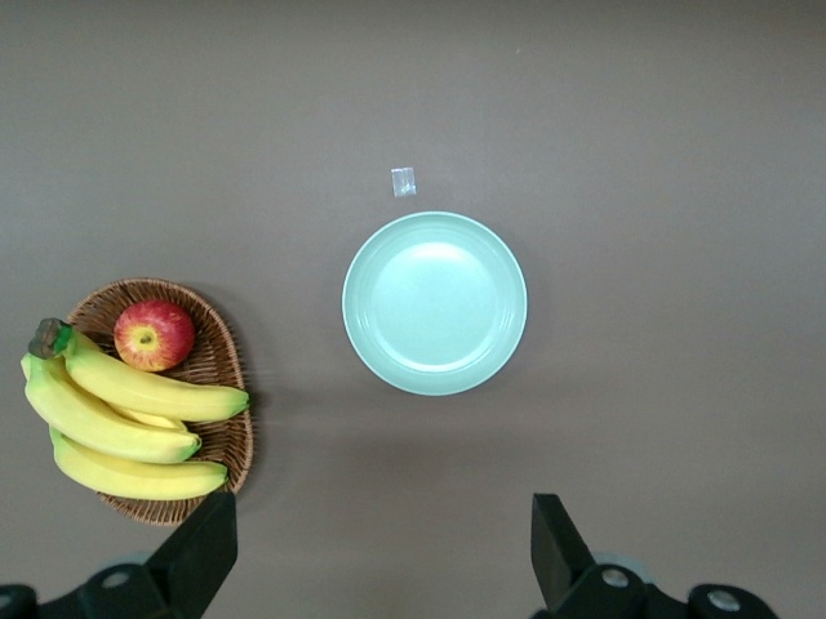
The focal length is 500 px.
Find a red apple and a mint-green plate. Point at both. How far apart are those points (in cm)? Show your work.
Red apple: pixel (152, 329), depth ≈ 49.0 cm
Mint-green plate: pixel (434, 299), depth ≈ 55.4 cm
Gap in the image plane ≈ 28.1 cm
Depth gap = 55.4 - 49.0 = 6.4 cm
Straight-line distance = sqrt(gap in the image plane^2 + depth gap^2) = sqrt(28.1^2 + 6.4^2) = 28.8 cm
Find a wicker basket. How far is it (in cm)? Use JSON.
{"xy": [213, 364], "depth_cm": 54.8}
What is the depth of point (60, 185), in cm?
55.9
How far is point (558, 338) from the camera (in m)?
0.558
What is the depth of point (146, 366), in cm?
49.4
